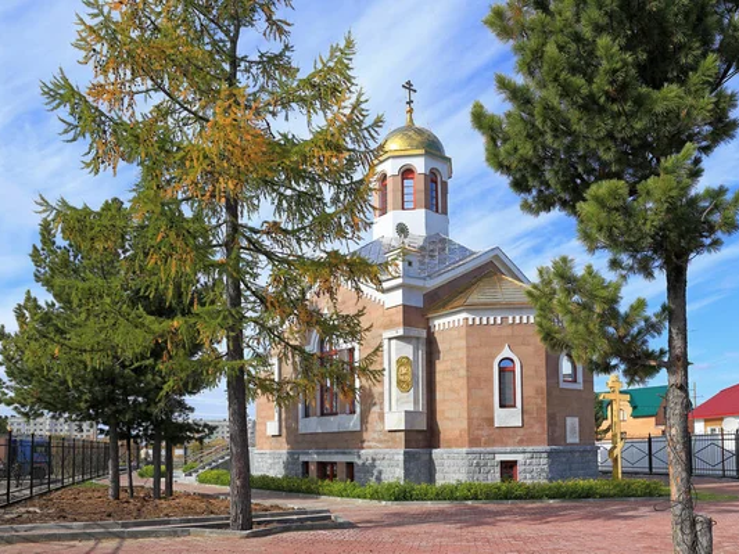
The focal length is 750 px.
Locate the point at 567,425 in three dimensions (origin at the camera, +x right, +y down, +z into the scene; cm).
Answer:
(575, 432, 2147)

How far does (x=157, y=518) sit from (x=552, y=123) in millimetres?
9817

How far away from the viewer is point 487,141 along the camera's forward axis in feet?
32.7

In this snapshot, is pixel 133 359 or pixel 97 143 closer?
pixel 97 143

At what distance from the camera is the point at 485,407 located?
21.1 metres

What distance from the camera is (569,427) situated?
2152 centimetres

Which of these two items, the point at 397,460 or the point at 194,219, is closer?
the point at 194,219

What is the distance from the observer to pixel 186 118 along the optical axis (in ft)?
44.8

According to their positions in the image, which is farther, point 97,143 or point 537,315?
point 97,143

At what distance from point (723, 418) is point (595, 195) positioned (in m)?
36.5

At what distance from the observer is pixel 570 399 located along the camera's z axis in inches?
858

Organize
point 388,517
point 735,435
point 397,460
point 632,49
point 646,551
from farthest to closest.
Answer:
point 735,435 → point 397,460 → point 388,517 → point 646,551 → point 632,49

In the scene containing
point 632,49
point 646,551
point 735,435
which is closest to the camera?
point 632,49

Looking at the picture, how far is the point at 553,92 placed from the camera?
350 inches

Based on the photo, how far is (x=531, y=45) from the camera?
9140mm

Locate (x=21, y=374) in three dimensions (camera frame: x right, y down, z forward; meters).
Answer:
(-8.76, 2.46, 18.99)

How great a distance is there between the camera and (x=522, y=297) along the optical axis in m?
21.6

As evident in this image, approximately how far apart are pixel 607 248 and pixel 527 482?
13.1 meters

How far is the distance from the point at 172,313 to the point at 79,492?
25.9ft

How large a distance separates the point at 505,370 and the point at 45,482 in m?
17.5

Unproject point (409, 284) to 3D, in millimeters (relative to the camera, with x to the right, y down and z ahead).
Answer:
(1212, 230, 22398)

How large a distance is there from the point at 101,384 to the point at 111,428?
171 cm

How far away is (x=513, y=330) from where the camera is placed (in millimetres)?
21277
